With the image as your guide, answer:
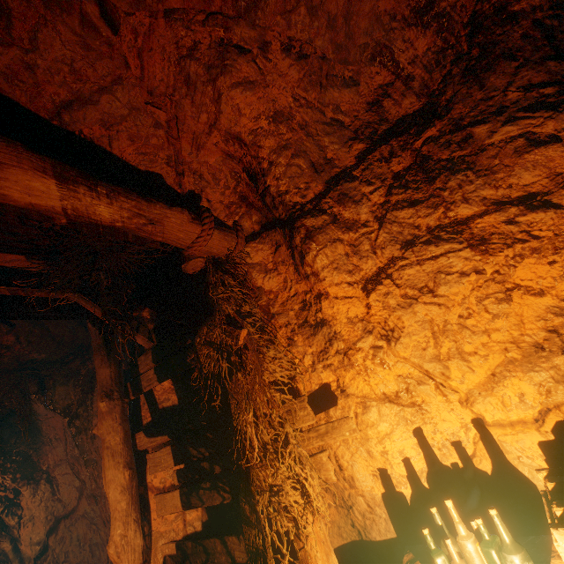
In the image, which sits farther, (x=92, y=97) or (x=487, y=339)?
(x=487, y=339)

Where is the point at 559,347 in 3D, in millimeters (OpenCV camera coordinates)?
(2014, 477, 2049)

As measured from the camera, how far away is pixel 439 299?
2439mm

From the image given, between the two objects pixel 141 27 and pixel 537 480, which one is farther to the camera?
pixel 537 480

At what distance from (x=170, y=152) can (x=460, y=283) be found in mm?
2756

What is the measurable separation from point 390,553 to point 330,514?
658 mm

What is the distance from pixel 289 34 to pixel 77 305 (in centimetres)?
414

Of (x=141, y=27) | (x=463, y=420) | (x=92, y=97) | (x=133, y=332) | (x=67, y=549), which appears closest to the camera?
(x=141, y=27)

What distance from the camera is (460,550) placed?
1884 millimetres

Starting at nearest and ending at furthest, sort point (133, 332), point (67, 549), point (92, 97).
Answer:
point (92, 97) < point (133, 332) < point (67, 549)

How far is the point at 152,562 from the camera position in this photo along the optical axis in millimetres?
3410

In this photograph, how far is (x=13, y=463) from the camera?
5750mm

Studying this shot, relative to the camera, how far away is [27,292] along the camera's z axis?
3.37 m

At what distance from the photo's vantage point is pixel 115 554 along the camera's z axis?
331 centimetres

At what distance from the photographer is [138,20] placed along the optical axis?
179 cm

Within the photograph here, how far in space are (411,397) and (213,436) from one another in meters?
2.19

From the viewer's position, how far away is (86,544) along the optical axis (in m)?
5.32

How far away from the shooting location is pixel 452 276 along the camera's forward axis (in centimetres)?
234

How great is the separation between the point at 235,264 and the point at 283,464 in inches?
74.6

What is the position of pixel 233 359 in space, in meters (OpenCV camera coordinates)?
(-0.45, 0.72, 2.61)

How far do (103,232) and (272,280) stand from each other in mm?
1762

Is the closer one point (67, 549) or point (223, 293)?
point (223, 293)

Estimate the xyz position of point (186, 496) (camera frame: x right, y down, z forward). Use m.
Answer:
(-1.13, 2.55, 3.35)
